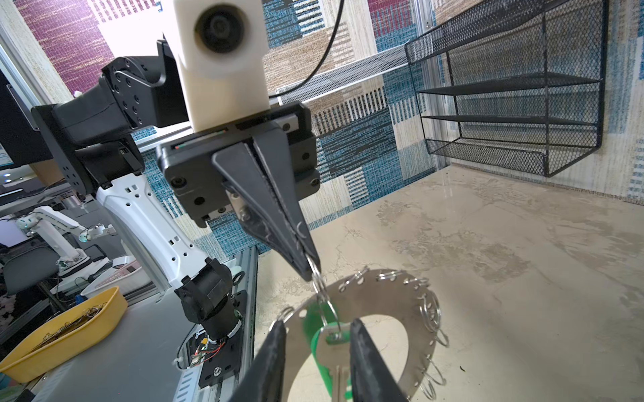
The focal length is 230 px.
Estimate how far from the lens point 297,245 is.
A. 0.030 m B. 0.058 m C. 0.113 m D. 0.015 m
C. 0.113 m
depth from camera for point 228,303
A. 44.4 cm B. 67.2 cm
A. 44.4 cm
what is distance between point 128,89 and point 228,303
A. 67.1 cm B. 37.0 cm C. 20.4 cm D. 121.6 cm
B. 37.0 cm
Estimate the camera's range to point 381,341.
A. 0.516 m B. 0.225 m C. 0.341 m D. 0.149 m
C. 0.341 m
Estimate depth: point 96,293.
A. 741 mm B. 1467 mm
A. 741 mm
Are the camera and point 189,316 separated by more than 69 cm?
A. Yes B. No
B. No
